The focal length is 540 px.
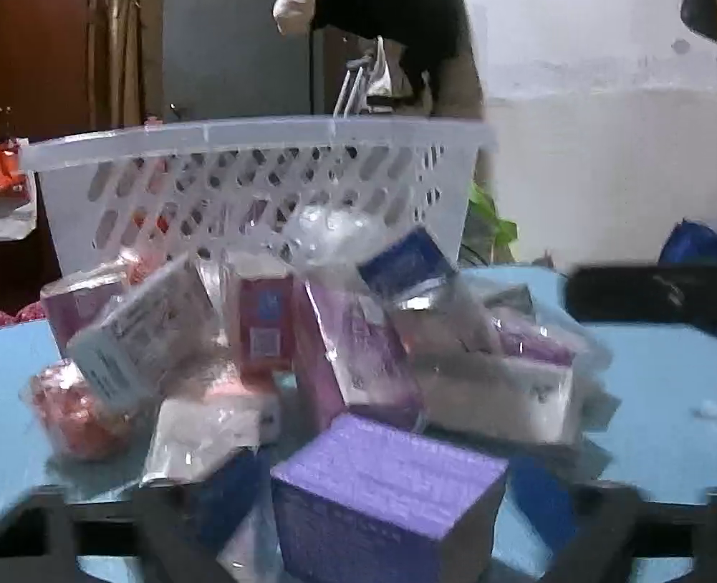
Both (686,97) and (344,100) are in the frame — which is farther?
(344,100)

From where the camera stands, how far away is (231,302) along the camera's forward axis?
7.97 inches

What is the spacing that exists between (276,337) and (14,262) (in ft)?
7.748

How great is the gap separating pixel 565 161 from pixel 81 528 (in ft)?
3.540

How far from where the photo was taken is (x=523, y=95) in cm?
110.1

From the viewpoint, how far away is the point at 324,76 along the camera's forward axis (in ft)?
8.740

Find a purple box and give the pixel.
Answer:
[385, 514]

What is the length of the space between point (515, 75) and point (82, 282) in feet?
3.694

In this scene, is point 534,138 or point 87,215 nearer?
point 87,215

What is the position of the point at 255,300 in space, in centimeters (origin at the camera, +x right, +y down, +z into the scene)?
(-3.9, 0.3, 20.0)

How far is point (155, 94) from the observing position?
7.941 ft

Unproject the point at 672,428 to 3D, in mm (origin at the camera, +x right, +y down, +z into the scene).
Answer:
(149, 63, 216)

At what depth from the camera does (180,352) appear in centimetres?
20.3

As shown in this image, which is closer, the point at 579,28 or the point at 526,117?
the point at 579,28

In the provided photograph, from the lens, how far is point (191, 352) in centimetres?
20.8

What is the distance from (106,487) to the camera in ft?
0.608

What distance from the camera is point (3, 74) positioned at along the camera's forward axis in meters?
1.806

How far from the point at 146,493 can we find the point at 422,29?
1.354 metres
